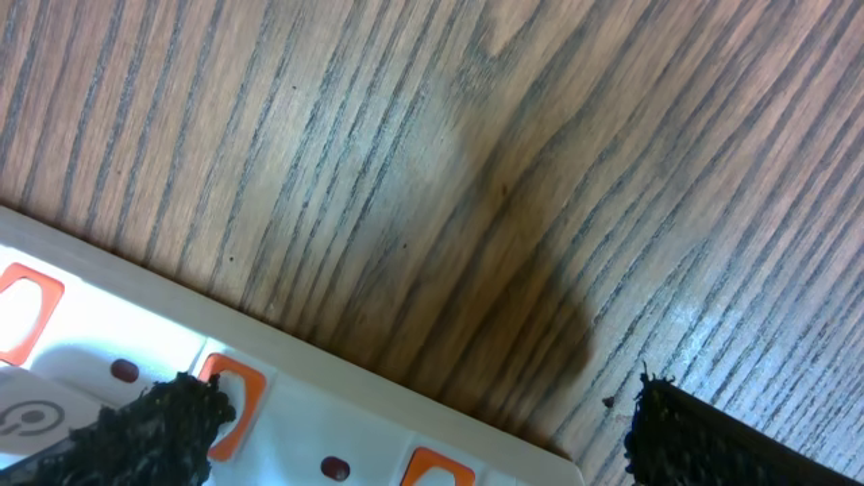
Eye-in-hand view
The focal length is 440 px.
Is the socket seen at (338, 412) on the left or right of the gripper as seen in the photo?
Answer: left
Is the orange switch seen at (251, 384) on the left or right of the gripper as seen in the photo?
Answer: left
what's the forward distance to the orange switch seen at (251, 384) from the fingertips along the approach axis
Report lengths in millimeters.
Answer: 10
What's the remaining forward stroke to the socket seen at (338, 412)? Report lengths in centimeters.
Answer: 0.6
